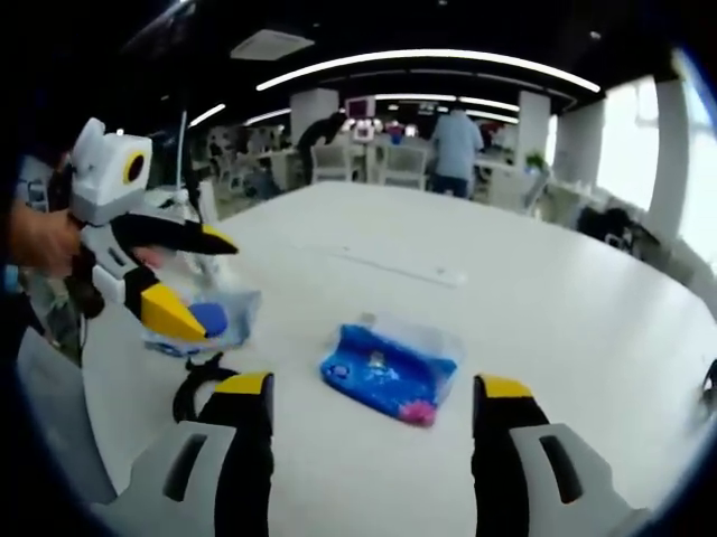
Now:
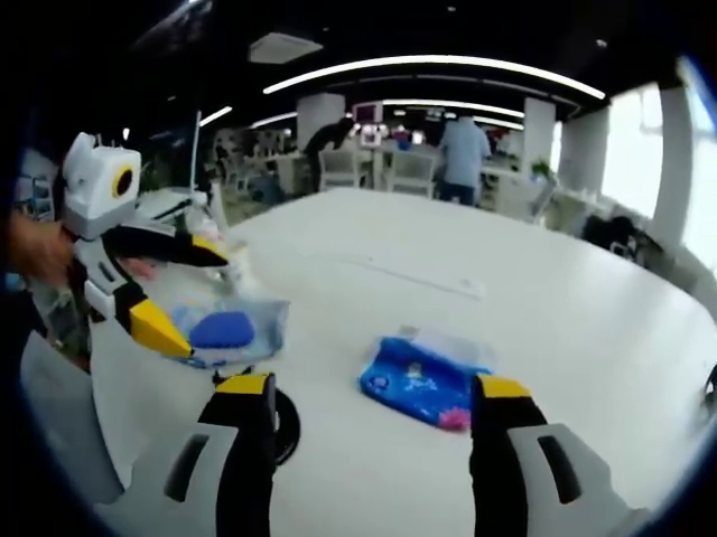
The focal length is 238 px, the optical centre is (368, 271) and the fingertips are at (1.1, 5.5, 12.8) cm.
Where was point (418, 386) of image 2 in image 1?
[378, 375]
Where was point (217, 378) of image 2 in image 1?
[191, 367]
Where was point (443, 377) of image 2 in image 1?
[405, 367]
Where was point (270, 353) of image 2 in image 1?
[239, 341]
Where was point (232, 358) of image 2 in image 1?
[205, 346]
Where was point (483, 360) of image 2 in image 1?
[449, 351]
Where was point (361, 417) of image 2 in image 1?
[323, 408]
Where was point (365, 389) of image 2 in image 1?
[326, 378]
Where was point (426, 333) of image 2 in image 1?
[385, 321]
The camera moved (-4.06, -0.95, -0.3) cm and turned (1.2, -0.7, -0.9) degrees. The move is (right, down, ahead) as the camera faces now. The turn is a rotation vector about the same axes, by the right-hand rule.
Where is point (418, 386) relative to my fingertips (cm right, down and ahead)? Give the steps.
Same point in image 1: (378, 375)
Lens distortion: too large to triangulate
Depth by eye ≈ 23.0 cm
Right of the camera ≈ 5.4 cm
Down from the camera ≈ 12.3 cm
Offset = (right, down, depth) − fingertips = (5.4, 12.3, 23.0) − (1.1, 5.5, 12.8) = (4.3, 6.8, 10.2) cm
Between the fingers? no
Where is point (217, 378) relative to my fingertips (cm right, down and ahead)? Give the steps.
Same point in image 1: (191, 367)
Lens distortion: too large to triangulate
Depth by eye ≈ 22.1 cm
Right of the camera ≈ -18.0 cm
Down from the camera ≈ 12.8 cm
Offset = (right, down, depth) − fingertips = (-18.0, 12.8, 22.1) − (1.1, 5.5, 12.8) = (-19.1, 7.3, 9.3) cm
Between the fingers? no
